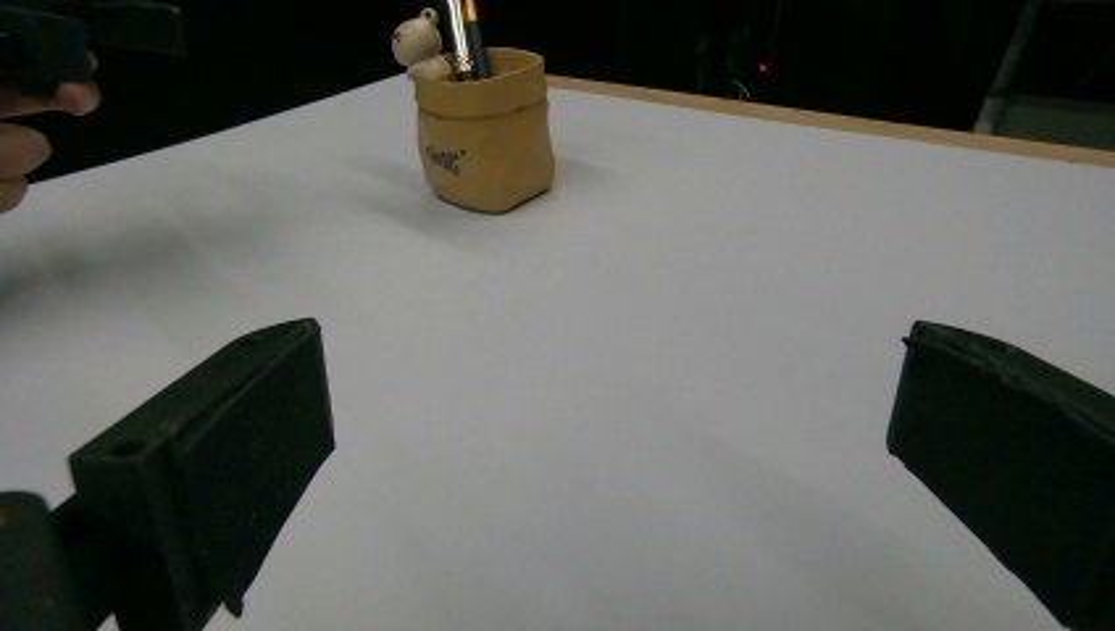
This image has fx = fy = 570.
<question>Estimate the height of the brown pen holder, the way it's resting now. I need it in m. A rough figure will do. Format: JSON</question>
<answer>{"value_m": 0.07}</answer>
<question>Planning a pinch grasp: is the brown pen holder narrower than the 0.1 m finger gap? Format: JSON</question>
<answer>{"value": true}</answer>
